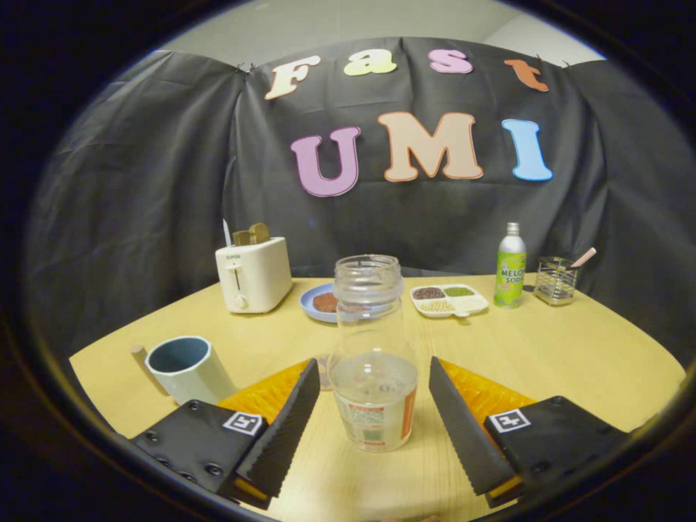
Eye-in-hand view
Operator: The surface at [465, 246] from the surface at [556, 307], distance, in millimetres? No need to be exact. Number only.
Robot: 420
Operator: Please report the distance between the lens and the surface at [465, 246]. (Unit: millimetres) No need to be exact. Number only.
Robot: 733
Operator: Does the surface at [556, 307] appear deeper in the image than the surface at [533, 266]? Write 1 for yes and 0 for no.
Robot: 0
